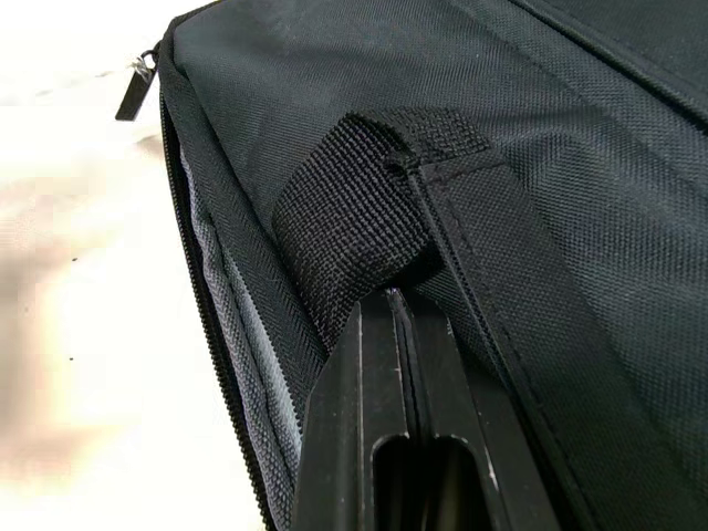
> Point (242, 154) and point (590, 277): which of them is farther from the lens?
Point (242, 154).
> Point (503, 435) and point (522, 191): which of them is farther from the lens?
Point (522, 191).
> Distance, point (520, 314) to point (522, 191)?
Roughly 2.9 cm.
